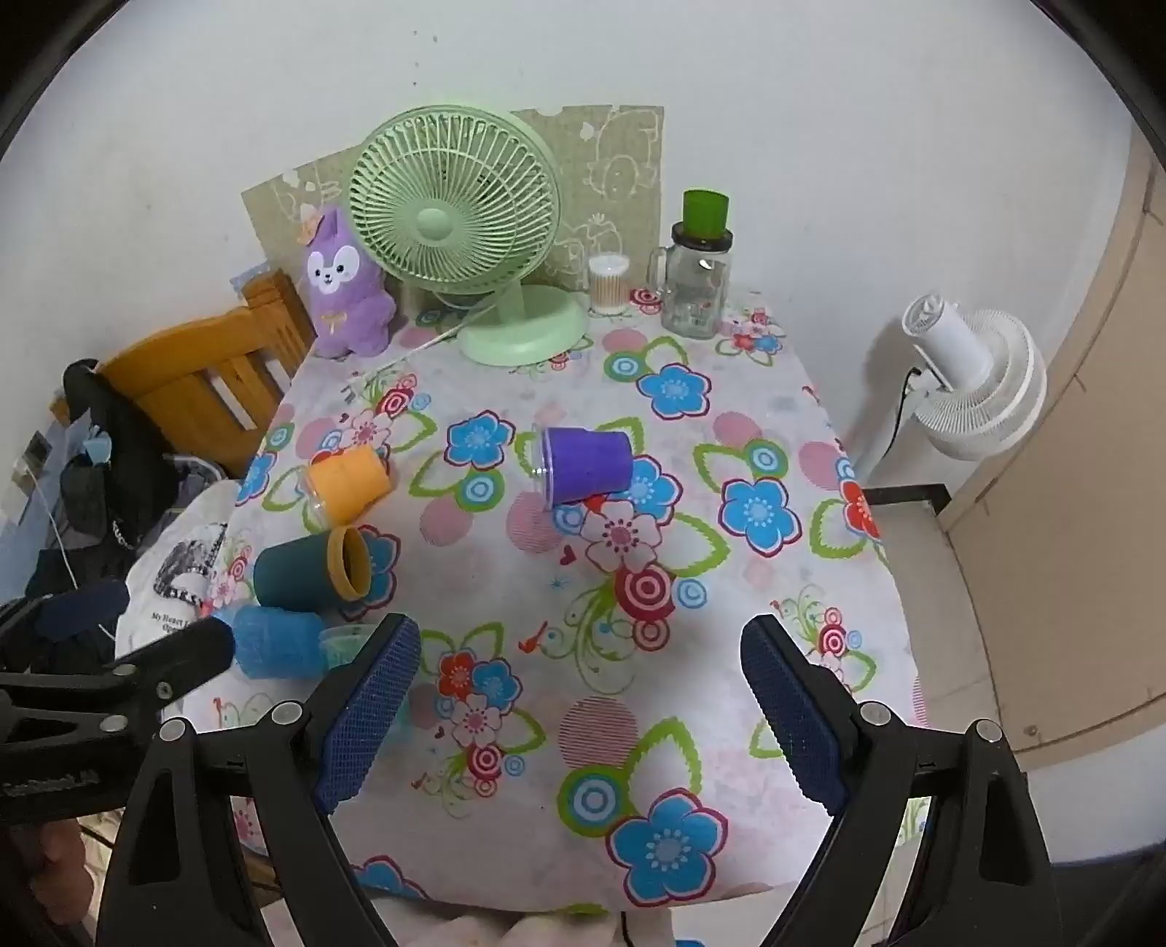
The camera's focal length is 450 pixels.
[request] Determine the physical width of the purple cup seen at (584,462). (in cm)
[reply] 7.8 cm
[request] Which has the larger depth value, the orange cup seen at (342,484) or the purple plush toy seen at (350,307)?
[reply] the purple plush toy
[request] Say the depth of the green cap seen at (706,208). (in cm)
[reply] 40.5 cm
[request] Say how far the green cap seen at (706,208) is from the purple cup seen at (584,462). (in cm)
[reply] 32.2 cm
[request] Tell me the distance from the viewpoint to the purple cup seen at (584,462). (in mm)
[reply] 366 mm
